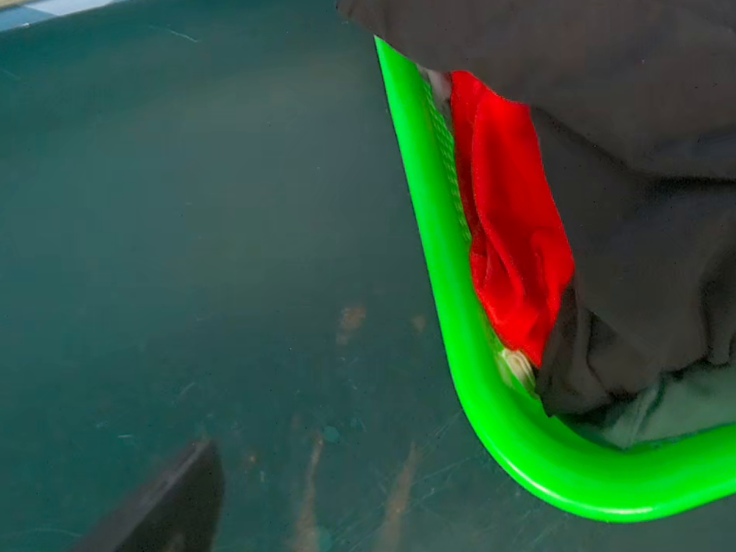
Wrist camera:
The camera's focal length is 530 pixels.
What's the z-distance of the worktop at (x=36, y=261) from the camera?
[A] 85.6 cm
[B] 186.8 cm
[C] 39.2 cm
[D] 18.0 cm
C
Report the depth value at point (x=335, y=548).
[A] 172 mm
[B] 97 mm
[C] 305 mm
C
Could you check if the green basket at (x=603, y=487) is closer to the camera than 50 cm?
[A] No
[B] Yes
B
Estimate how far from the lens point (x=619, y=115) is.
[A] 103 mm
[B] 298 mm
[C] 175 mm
C
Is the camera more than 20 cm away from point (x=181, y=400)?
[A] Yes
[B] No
A
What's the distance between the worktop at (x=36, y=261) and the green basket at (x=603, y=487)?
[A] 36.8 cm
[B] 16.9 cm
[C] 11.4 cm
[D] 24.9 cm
A
